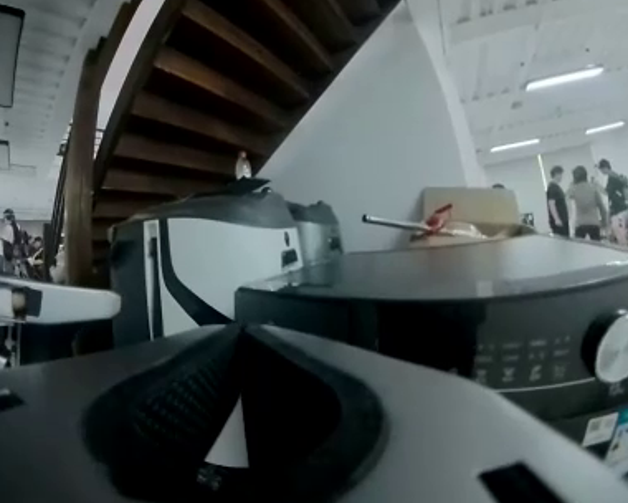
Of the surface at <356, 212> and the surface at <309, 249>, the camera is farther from the surface at <356, 212>.
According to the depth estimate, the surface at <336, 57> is 157 cm from the camera.
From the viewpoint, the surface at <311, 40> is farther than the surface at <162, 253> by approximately 64 cm.
